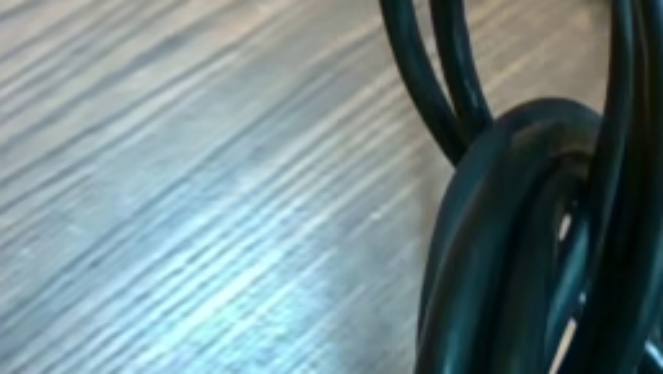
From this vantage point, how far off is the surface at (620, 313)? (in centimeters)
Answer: 8.6
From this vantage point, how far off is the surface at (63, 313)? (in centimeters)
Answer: 23.0
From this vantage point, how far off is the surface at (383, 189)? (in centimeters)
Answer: 25.0
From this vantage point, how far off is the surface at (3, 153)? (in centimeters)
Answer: 24.5
